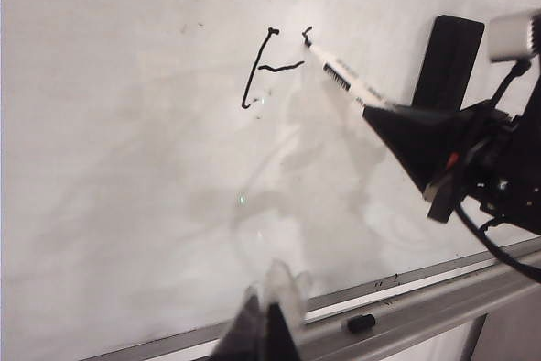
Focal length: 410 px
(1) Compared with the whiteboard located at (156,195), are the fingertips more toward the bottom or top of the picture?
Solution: bottom
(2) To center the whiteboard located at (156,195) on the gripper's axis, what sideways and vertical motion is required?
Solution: left by 10.3 centimeters and down by 11.1 centimeters
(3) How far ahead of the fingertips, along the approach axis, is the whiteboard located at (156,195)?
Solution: approx. 19.3 centimeters
